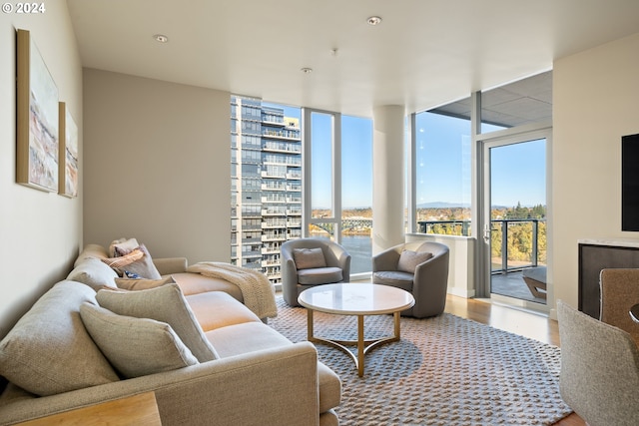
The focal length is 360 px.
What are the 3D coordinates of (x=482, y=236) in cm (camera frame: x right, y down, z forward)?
(219, 32, 486)

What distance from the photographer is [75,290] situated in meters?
1.62

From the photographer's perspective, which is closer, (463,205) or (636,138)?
(636,138)

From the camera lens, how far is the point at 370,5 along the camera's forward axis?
105 inches

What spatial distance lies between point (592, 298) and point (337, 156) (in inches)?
146

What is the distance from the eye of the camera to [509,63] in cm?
374

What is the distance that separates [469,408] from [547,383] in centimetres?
69

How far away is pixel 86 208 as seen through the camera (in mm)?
3846

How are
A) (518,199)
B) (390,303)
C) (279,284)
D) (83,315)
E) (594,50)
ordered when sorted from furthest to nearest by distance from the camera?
(279,284) > (518,199) > (594,50) > (390,303) > (83,315)

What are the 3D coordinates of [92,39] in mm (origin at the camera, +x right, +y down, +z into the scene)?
(-2008, -1536, 3203)

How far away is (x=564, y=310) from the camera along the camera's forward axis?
4.41ft

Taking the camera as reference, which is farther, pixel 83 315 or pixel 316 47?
pixel 316 47

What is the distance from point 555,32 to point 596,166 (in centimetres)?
128

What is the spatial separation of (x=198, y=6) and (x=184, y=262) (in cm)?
245

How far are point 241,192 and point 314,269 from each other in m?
1.51

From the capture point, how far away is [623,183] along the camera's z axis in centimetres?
319

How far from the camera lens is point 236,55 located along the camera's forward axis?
3531 millimetres

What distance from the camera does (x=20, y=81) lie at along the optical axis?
146cm

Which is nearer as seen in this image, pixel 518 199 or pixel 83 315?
pixel 83 315

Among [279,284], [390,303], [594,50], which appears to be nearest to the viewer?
[390,303]

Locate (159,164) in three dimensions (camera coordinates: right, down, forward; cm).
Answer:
(-186, -57, 420)

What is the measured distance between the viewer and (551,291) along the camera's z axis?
4008 mm

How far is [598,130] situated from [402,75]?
1.98 meters
